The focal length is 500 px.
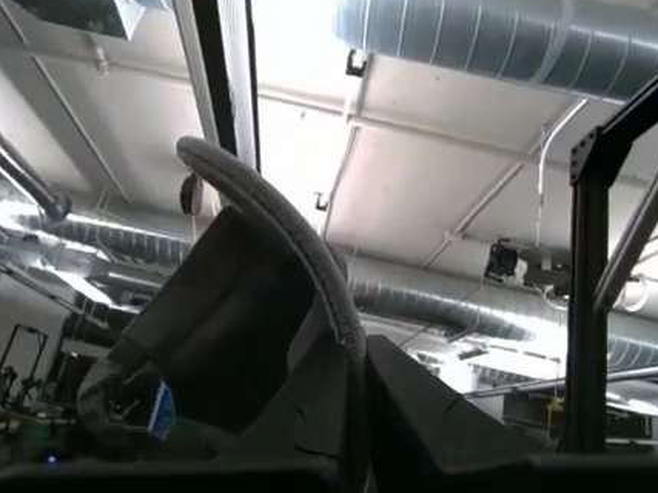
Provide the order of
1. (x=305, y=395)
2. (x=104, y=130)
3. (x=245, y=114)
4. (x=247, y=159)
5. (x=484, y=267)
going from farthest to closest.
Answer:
(x=484, y=267) → (x=104, y=130) → (x=247, y=159) → (x=245, y=114) → (x=305, y=395)

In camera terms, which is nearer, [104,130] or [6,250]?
[104,130]

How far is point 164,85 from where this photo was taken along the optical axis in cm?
301.9

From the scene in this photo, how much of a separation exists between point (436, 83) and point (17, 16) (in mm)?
2343

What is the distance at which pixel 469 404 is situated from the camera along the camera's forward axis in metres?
0.072

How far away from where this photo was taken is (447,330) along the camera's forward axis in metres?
4.848

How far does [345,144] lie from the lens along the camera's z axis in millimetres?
3228

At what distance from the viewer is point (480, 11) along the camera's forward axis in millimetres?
1659

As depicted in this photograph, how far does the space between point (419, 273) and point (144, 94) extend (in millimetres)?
2773

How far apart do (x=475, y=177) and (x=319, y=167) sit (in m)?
1.042

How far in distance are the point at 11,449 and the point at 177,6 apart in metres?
5.092

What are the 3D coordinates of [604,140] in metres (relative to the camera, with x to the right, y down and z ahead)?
(0.358, -0.137, 0.675)

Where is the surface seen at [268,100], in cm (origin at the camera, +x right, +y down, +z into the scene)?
(-36.0, -85.9, 296.2)

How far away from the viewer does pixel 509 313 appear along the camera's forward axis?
4497mm

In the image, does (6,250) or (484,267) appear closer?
(484,267)

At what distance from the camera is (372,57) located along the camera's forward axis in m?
2.559

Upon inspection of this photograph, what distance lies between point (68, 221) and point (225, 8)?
4.002 m

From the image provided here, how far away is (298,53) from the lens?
259.2 cm

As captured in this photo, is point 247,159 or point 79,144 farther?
point 79,144

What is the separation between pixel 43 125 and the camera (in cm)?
369.3

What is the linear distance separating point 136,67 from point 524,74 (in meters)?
2.191

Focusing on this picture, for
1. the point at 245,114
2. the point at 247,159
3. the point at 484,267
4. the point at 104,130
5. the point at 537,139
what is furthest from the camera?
the point at 484,267

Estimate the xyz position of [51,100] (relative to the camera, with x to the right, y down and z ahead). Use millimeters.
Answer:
(-1940, -1019, 3386)
